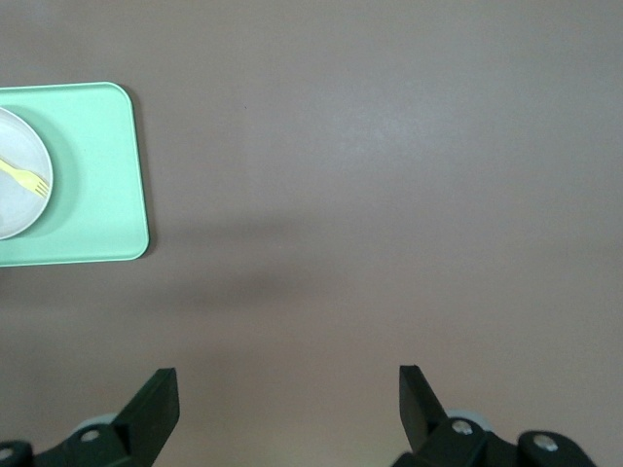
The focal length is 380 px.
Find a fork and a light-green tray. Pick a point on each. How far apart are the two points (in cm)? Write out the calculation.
Fork: pixel (26, 179), depth ≈ 57.0 cm
Light-green tray: pixel (93, 218), depth ≈ 58.2 cm
Offset across the image ≈ 11.3 cm
Depth offset = 58.2 - 57.0 = 1.2 cm
Straight-line distance = √(offset across the image² + depth offset²) = √(11.3² + 1.2²) = 11.4 cm
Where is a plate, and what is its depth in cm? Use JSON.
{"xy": [22, 150], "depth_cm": 56.4}
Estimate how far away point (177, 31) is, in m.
0.536
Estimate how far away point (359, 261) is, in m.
0.591
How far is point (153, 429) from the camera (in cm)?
12.5
